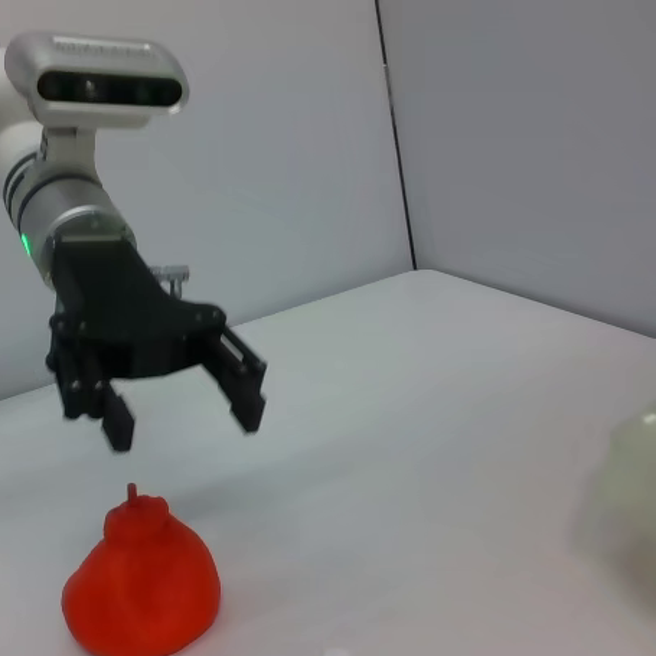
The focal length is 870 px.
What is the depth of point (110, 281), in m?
0.44
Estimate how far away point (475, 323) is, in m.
0.80
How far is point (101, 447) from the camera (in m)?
0.73
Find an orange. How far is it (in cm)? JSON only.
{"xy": [140, 591], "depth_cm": 44.5}
